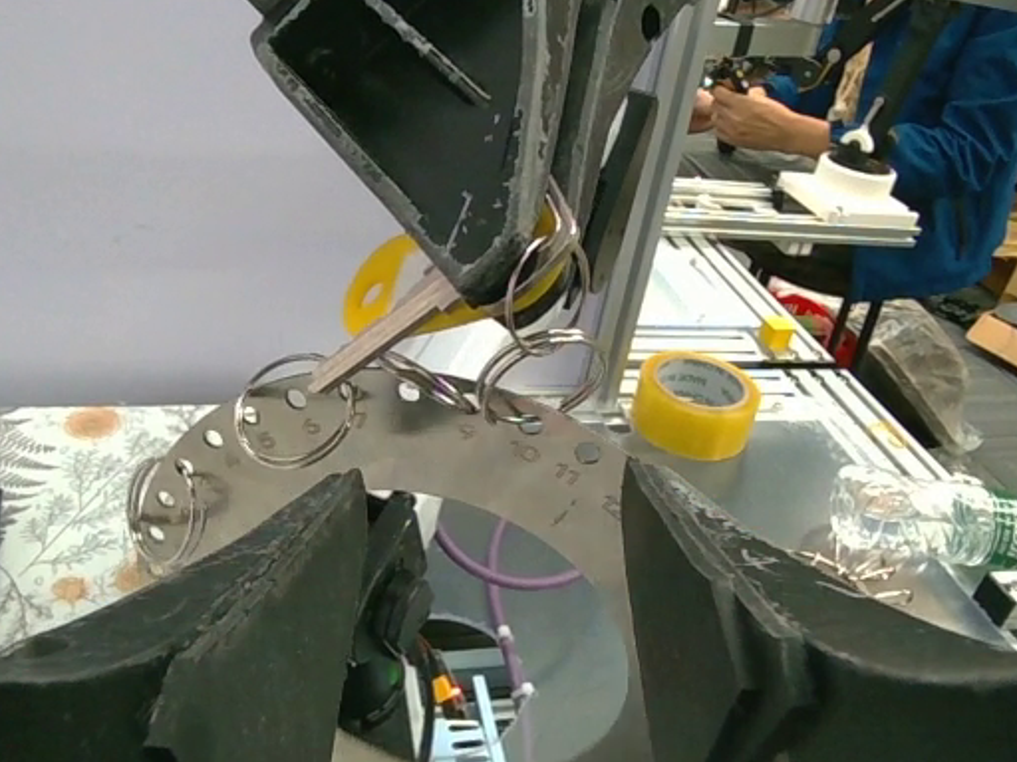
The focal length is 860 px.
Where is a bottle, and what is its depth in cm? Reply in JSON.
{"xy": [952, 520], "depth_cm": 64.4}
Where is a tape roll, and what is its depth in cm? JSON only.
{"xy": [700, 397], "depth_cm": 75.8}
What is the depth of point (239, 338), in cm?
70.5
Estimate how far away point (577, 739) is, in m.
0.484
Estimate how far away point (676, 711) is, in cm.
9.9
